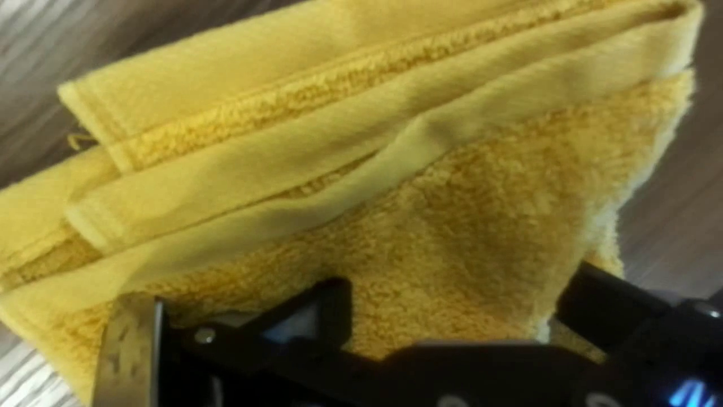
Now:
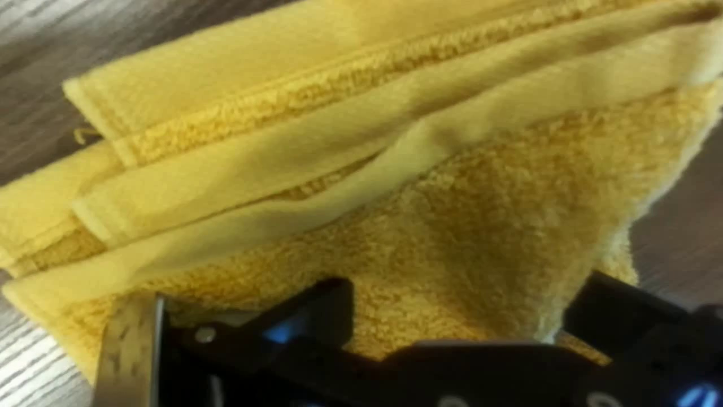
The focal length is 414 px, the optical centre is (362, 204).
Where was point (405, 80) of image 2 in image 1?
moved
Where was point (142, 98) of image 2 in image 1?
moved
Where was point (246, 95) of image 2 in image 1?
moved
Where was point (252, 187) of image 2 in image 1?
moved
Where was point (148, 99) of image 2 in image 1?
moved
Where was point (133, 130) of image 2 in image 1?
moved
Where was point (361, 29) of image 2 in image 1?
moved
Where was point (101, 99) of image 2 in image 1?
moved
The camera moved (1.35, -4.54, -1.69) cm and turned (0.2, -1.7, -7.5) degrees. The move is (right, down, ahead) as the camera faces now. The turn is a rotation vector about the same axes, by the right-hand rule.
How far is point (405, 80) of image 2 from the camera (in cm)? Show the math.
Same point in image 1: it moved, so can't triangulate
Depth by eye: about 11.1 cm
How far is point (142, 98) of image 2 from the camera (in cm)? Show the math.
Same point in image 1: it moved, so can't triangulate
Depth by eye: about 10.2 cm
